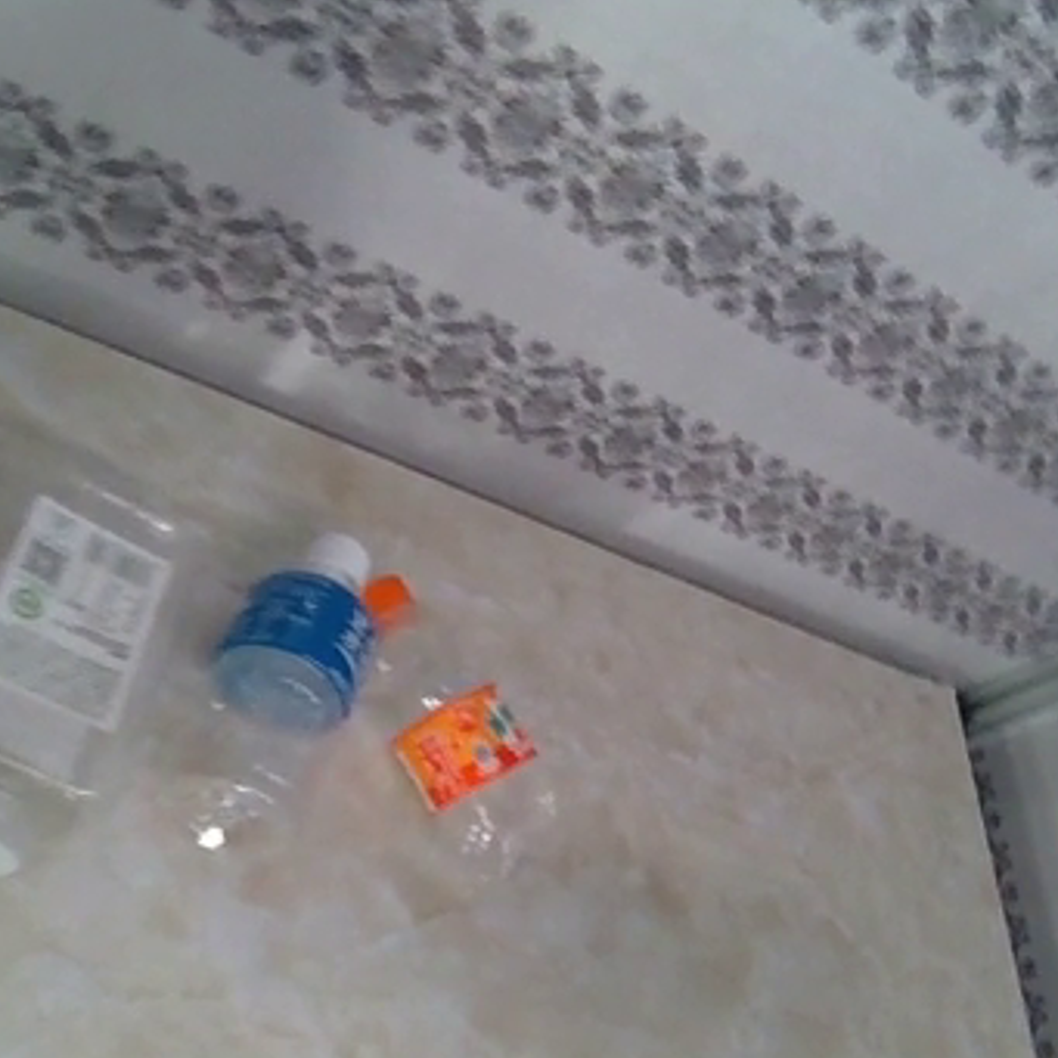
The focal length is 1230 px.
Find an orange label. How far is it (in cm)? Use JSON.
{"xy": [473, 743], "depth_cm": 56.1}
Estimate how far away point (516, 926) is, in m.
0.608
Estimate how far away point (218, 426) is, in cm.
62.0
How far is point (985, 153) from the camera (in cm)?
52.8
